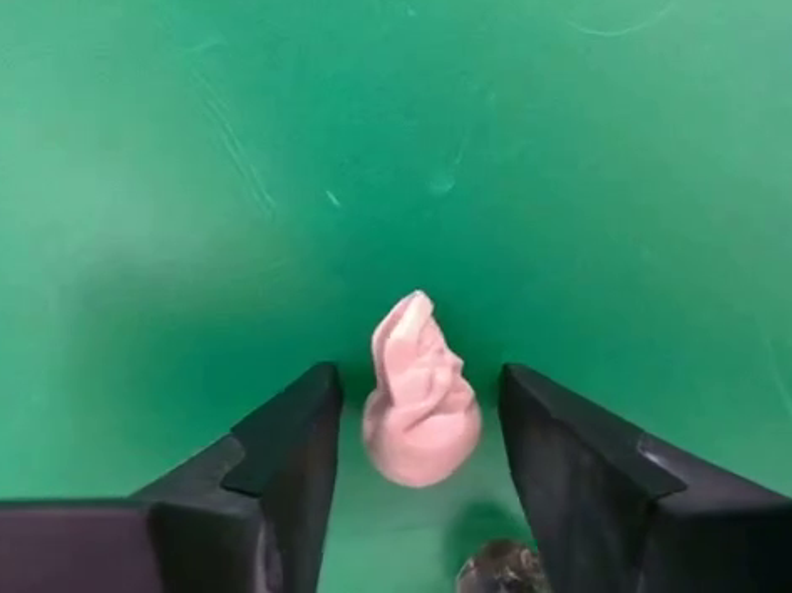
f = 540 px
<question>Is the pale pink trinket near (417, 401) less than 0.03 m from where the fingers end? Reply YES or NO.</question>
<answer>YES.</answer>
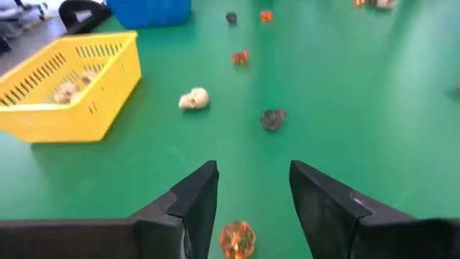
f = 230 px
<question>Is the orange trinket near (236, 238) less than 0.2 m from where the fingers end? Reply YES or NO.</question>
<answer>YES.</answer>
